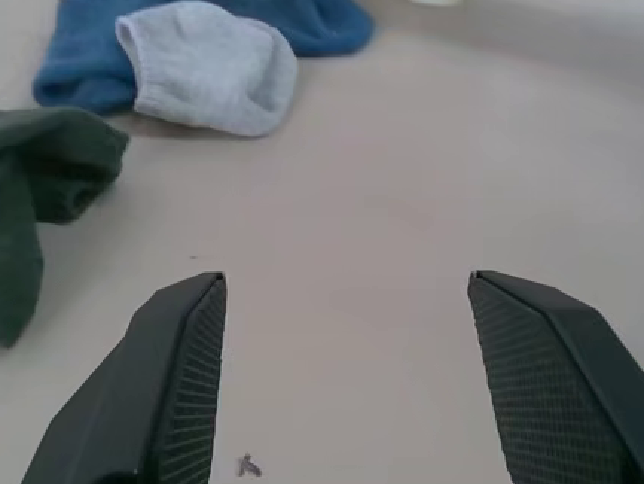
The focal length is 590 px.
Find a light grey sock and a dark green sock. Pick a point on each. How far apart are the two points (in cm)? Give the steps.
Light grey sock: pixel (214, 69), depth: about 30.8 cm
Dark green sock: pixel (27, 167), depth: about 25.1 cm
Difference in the image plane: about 9.4 cm
Depth difference = 30.8 - 25.1 = 5.7 cm
Straight-line distance = sqrt(difference in the image plane^2 + depth difference^2) = sqrt(9.4^2 + 5.7^2) = 11.0 cm
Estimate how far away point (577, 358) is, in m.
0.07
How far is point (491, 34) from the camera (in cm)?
38.5
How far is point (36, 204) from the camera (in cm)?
25.8
